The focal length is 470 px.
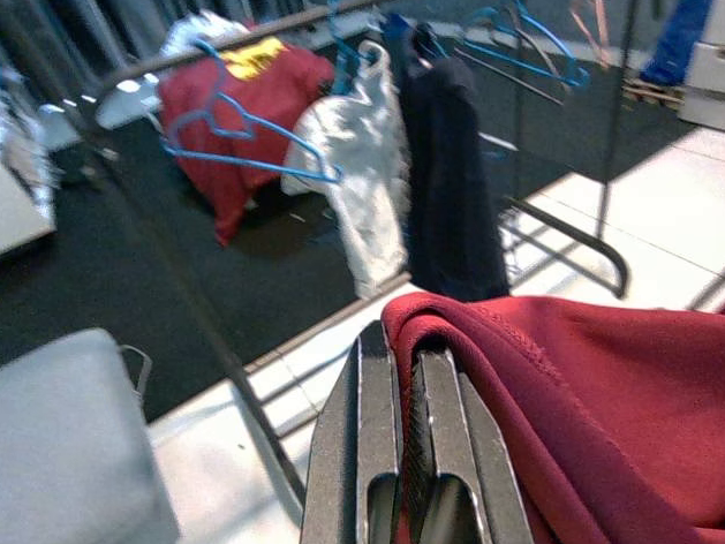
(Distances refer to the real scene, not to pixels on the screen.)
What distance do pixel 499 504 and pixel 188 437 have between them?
1.213 m

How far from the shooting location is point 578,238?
1.232m

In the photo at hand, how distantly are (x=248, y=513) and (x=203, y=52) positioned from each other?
87.6 centimetres

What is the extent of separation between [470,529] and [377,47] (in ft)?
2.476

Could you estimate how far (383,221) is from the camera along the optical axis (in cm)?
72.2

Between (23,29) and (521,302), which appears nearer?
(521,302)

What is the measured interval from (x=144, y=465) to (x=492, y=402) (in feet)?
2.802

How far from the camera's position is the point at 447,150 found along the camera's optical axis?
68.6 centimetres

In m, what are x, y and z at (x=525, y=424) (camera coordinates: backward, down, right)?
(-0.087, 0.028, 0.030)

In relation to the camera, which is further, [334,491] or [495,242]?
[495,242]

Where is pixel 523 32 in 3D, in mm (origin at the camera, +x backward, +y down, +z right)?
(-757, -393, 265)

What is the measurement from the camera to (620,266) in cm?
117.1

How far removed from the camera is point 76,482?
2.456 feet

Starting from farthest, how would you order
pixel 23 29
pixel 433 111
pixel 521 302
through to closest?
pixel 433 111 → pixel 23 29 → pixel 521 302

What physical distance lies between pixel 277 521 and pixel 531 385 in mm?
1010

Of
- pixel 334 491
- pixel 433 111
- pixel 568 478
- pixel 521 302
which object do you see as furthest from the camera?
pixel 433 111

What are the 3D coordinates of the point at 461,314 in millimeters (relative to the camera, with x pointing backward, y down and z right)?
(-97, 9, 21)

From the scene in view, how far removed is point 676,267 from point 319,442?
1.457m

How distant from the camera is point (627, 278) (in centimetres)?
117.2

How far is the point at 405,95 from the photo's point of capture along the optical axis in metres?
0.728

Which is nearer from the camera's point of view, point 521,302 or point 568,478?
point 568,478

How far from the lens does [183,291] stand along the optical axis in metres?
0.677

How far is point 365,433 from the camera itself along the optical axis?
71 mm
